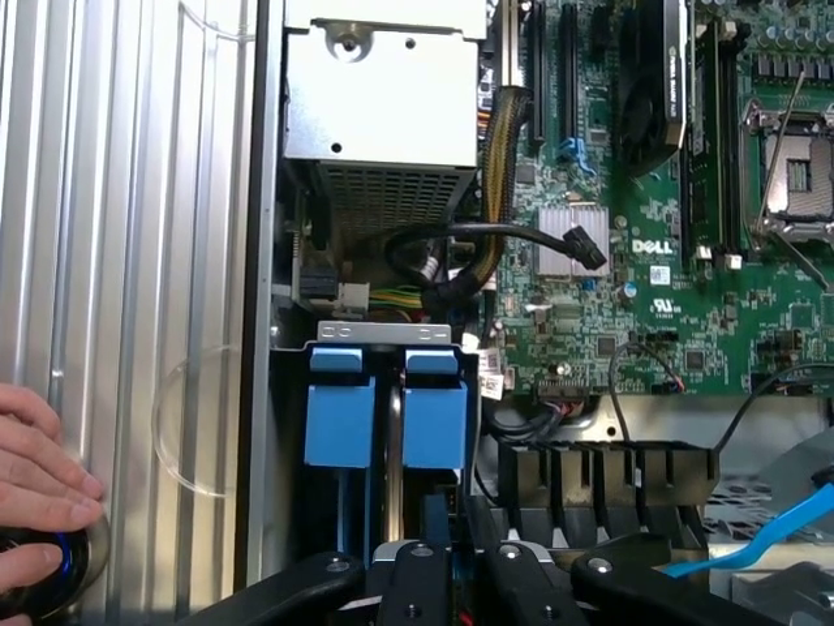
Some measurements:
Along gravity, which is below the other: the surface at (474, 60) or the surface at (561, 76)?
The surface at (561, 76)
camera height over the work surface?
329 millimetres
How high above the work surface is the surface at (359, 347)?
158 millimetres
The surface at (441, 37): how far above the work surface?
167 millimetres
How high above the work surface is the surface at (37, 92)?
0 millimetres
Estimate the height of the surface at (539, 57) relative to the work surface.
25 millimetres
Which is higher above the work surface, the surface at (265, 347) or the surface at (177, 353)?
The surface at (265, 347)
